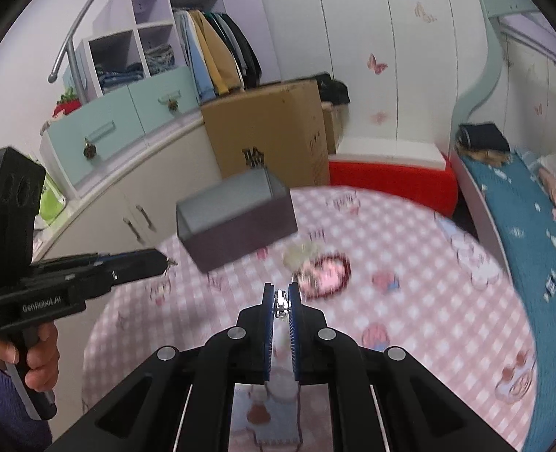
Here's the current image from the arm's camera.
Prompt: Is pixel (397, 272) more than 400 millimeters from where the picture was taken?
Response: No.

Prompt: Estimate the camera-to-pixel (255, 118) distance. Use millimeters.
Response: About 809 millimeters.

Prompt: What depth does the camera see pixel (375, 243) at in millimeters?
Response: About 264 millimeters.

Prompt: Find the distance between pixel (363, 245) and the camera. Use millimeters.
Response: About 266 millimeters.

